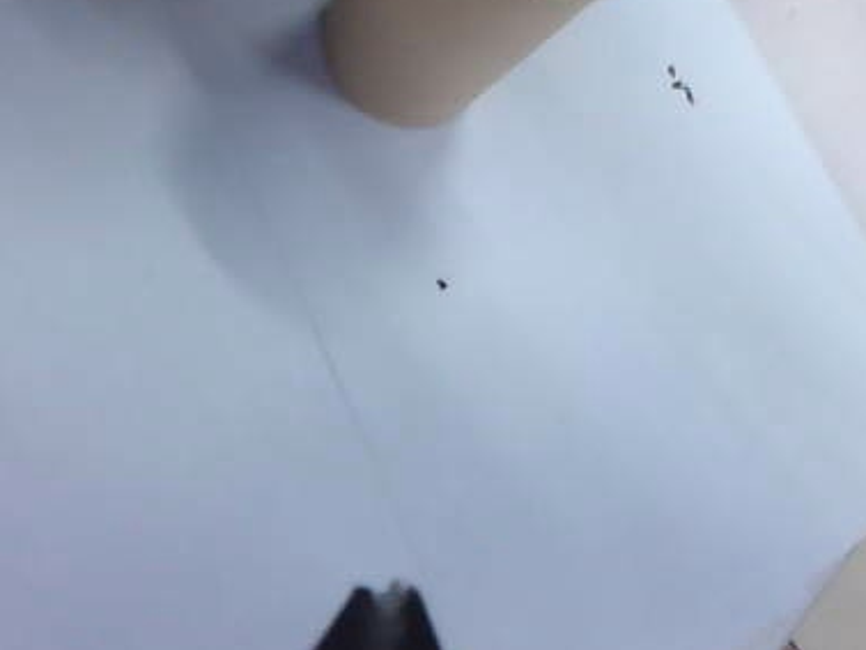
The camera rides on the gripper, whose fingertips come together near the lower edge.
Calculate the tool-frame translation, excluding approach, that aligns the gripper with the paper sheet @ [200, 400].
2.6 inches to the left; 3.7 inches down
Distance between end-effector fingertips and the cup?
7.4 inches
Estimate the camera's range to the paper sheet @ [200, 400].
10.5 inches
